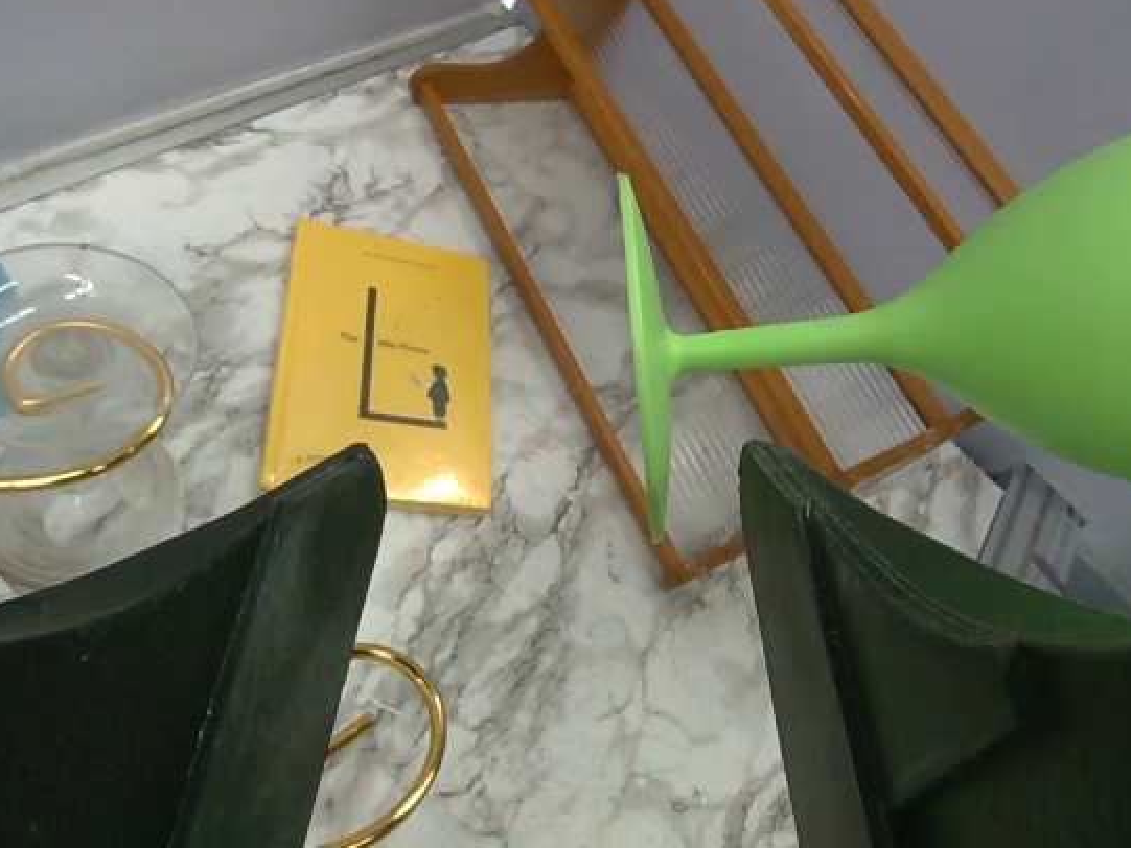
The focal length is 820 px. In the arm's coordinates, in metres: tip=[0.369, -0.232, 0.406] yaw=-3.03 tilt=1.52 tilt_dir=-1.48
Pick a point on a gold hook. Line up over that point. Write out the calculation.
Gold hook: at (28, 404)
Going straight down, the gripper lands at: (276, 792)
Gap right in the picture: about -0.112 m
Gap up in the picture: about 0.050 m
Picture right, in the arm's axes = (cos(yaw), sin(yaw)) = (cos(-3.03), sin(-3.03)) = (-0.994, -0.111)
Picture up, in the arm's axes = (-sin(yaw), cos(yaw)) = (0.111, -0.994)
Move = gap right * picture right + gap up * picture up = -0.112 * (-0.994, -0.111) + 0.050 * (0.111, -0.994) = (0.117, -0.037) m
Goal = tip + move = (0.369, -0.232) + (0.117, -0.037) = (0.486, -0.269) m
Distance to move = sqrt(0.117^2 + (-0.037)^2) = 0.123 m
Already lined up (within 0.02 m)? 0.123 >= 0.02, so no
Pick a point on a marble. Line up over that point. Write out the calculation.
Marble: at (607, 696)
Going straight down, the gripper lands at: (276, 792)
Gap right in the picture: about 0.194 m
Gap up in the picture: about 0.068 m
Picture right, in the arm's axes = (cos(yaw), sin(yaw)) = (cos(-3.03), sin(-3.03)) = (-0.994, -0.111)
Picture up, in the arm's axes = (-sin(yaw), cos(yaw)) = (0.111, -0.994)
Move = gap right * picture right + gap up * picture up = 0.194 * (-0.994, -0.111) + 0.068 * (0.111, -0.994) = (-0.185, -0.089) m
Goal = tip + move = (0.369, -0.232) + (-0.185, -0.089) = (0.184, -0.321) m
Distance to move = sqrt((-0.185)^2 + (-0.089)^2) = 0.205 m
Already lined up (within 0.02 m)? 0.205 >= 0.02, so no
